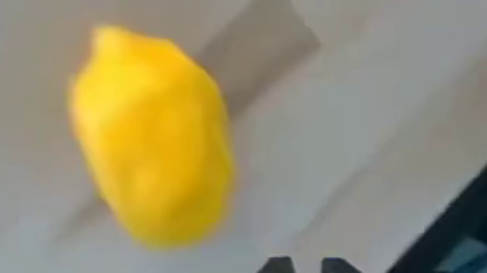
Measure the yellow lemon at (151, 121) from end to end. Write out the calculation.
Actual size ≈ 6.8 cm
Edge pixels: (113, 26), (198, 239)
Size in the image = √((198 − 113)² + (239 − 26)²) = 229 px
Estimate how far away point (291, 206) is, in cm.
23.0
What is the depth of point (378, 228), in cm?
25.1
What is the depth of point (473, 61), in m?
0.242
